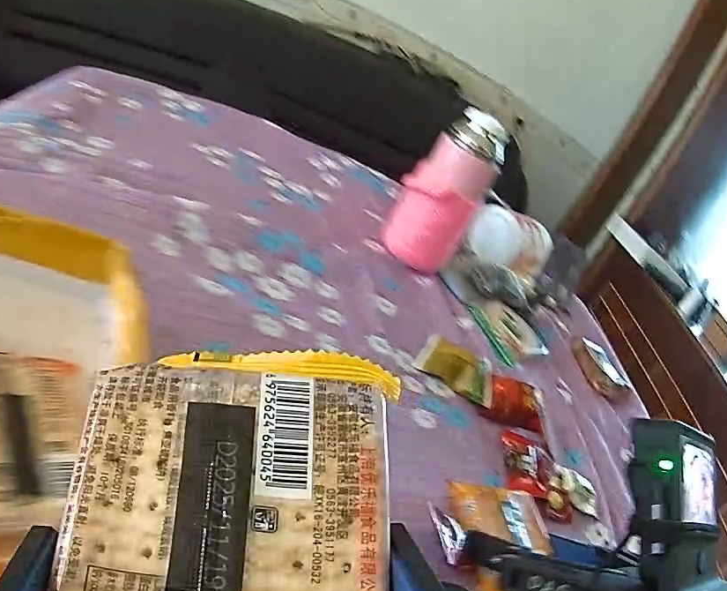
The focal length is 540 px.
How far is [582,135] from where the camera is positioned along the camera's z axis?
75.38 inches

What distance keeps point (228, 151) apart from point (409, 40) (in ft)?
4.251

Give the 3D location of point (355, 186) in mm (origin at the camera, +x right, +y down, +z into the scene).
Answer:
(-6, -140, 696)

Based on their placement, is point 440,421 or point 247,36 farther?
point 247,36

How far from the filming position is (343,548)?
0.330 feet

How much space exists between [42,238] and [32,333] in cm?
5.8

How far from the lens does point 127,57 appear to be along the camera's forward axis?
1.290 metres

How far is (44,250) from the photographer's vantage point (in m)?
0.270

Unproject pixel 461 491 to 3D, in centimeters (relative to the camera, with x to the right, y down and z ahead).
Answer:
(6.7, 12.0, 32.8)

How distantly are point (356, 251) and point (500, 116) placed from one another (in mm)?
1505

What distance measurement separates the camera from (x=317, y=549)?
99mm

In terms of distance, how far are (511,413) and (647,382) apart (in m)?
0.992

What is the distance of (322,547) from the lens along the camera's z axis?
100mm

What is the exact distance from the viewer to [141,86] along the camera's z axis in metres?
0.648

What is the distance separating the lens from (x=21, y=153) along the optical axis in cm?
36.8

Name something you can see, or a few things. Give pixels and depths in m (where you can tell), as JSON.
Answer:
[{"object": "pink bottle", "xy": [441, 214], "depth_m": 0.560}, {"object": "orange packet", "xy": [503, 519], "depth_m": 0.324}, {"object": "clear cracker packet", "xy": [221, 554]}, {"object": "purple flowered tablecloth", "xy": [243, 210]}, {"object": "yellow box", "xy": [130, 307], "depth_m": 0.254}]

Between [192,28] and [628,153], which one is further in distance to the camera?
[628,153]

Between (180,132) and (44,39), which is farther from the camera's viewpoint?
(44,39)
